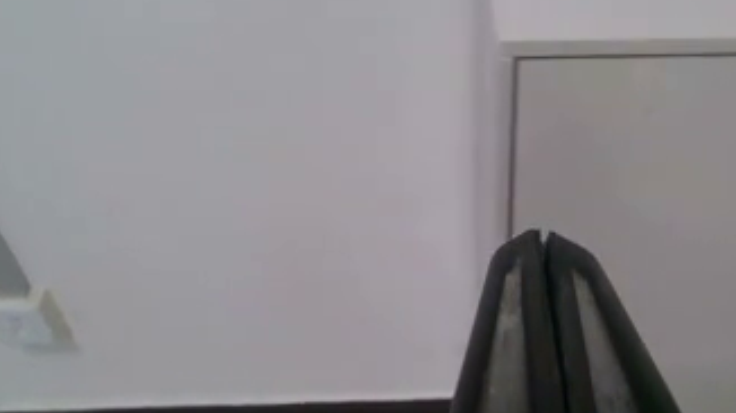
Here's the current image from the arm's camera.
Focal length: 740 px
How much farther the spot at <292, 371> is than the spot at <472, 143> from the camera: 27 cm.
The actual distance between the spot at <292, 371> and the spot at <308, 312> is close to 13 cm.
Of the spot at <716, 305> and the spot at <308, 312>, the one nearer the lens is the spot at <716, 305>.
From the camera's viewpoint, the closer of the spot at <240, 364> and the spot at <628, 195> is the spot at <628, 195>.
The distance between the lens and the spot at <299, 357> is 103 cm.
